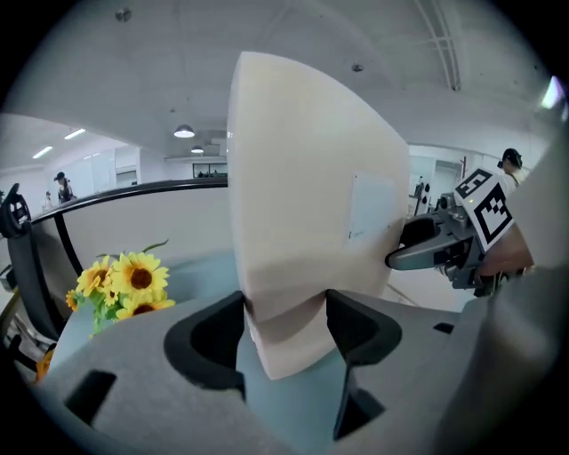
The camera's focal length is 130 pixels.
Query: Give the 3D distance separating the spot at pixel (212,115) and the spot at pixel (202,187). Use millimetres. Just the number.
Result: 5297
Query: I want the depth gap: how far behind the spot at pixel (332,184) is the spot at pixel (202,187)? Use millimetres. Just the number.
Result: 282
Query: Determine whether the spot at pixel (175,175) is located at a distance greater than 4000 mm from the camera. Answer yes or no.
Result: Yes.
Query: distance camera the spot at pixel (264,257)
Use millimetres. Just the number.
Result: 90
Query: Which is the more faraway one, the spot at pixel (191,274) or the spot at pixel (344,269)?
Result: spot at pixel (191,274)
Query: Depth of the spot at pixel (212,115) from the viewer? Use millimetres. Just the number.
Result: 3511
